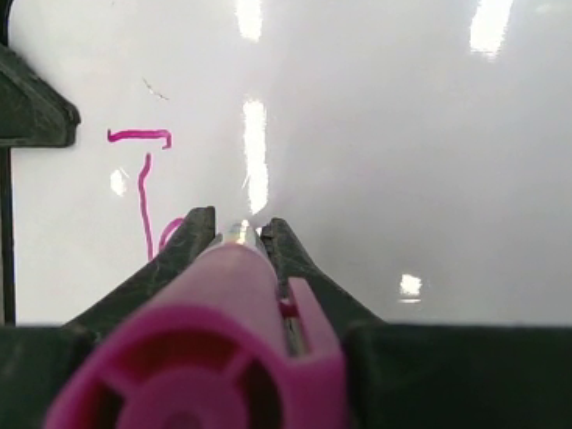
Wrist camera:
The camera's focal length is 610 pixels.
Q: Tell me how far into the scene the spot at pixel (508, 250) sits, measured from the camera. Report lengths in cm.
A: ~17 cm
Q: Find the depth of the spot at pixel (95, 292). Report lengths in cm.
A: ~23 cm
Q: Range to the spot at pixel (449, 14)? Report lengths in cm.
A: ~16 cm
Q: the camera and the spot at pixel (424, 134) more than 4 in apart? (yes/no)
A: Yes
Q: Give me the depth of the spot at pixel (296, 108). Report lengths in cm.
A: ~19 cm
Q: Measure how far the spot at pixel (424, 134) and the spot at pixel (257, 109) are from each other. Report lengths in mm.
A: ~52 mm
